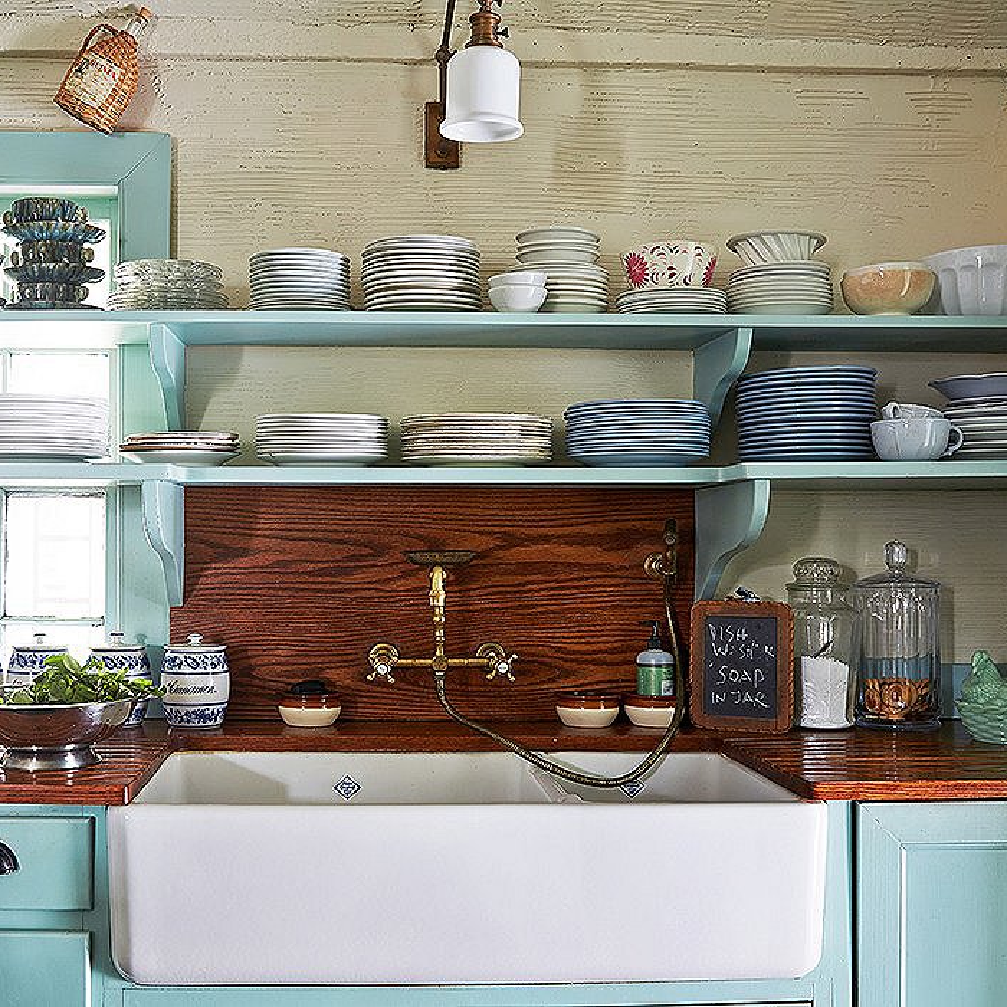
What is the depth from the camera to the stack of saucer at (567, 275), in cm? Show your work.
Opposite edges: (518, 267), (603, 267)
Actual span across the line of sight ≈ 16.0 cm
Apparent span = 603 - 518 = 85 px
Focal length ≈ 1320 px
Depth = focal length · actual span / apparent span = 1320 · 16.0 / 85 = 248.5 cm
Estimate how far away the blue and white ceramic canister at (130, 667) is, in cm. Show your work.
Opposite edges: (107, 636), (146, 714)
Actual span across the line of sight ≈ 16.6 cm
Apparent span = √((146 - 107)² + (714 - 636)²) = 87 px
Depth = focal length · actual span / apparent span = 1320 · 16.6 / 87 = 251.9 cm
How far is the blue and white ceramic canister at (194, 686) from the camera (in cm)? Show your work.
Opposite edges: (194, 632), (194, 728)
Actual span across the line of sight ≈ 18.2 cm
Apparent span = 728 - 632 = 96 px
Depth = focal length · actual span / apparent span = 1320 · 18.2 / 96 = 250.2 cm
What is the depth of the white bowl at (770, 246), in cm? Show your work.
Opposite edges: (727, 248), (827, 240)
Actual span across the line of sight ≈ 19.1 cm
Apparent span = √((827 - 727)² + (248 - 240)²) = 100 px
Depth = focal length · actual span / apparent span = 1320 · 19.1 / 100 = 252.1 cm
